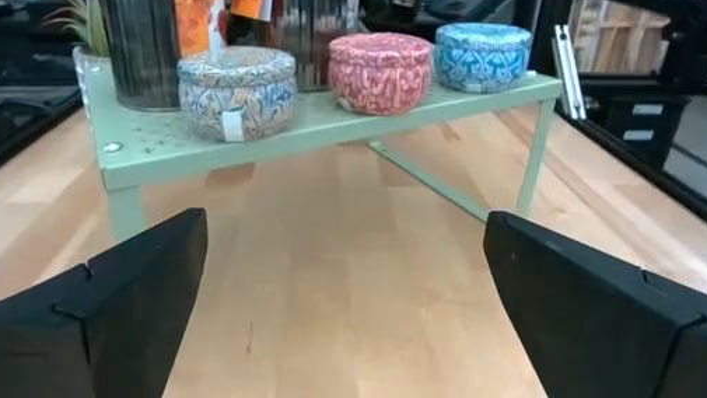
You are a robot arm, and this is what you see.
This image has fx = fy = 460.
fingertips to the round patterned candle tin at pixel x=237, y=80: 124 millimeters
